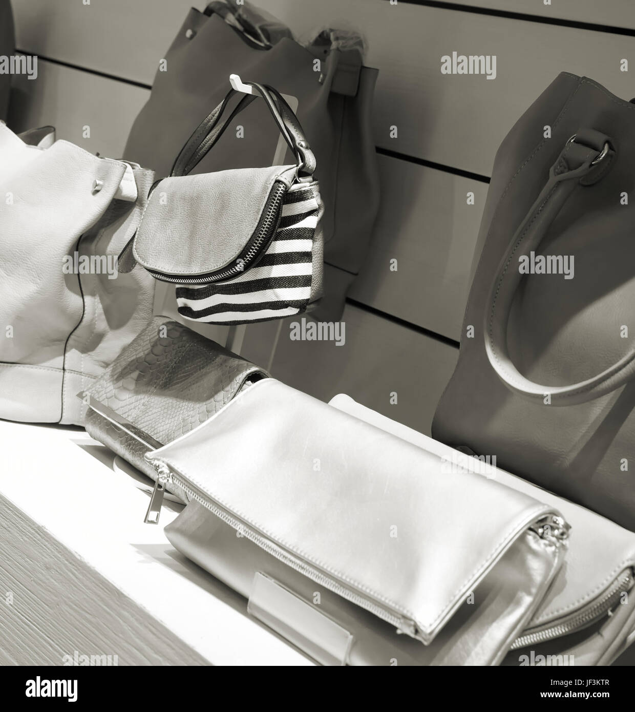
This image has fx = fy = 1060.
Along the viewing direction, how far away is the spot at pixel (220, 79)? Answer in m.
~1.254 meters
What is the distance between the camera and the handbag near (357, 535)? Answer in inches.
~30.9 inches
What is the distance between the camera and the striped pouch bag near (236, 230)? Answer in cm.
~97.3 centimeters
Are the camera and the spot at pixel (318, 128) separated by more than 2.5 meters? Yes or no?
no
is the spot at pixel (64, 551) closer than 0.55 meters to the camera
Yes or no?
no
